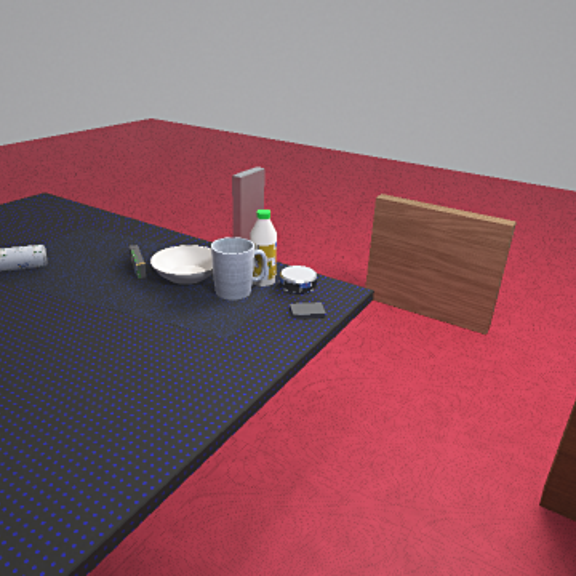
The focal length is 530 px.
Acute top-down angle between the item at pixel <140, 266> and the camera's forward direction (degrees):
24°
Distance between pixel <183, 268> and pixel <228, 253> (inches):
8.8 inches
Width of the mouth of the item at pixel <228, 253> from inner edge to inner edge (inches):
3.4 inches
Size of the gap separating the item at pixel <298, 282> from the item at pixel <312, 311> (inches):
2.2 inches
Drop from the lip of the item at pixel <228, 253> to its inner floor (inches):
4.2 inches
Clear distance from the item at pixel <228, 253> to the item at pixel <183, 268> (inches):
0.5 inches
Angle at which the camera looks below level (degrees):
27°
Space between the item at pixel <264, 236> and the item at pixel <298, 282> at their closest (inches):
0.5 inches
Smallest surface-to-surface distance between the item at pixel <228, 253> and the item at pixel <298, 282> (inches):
1.4 inches
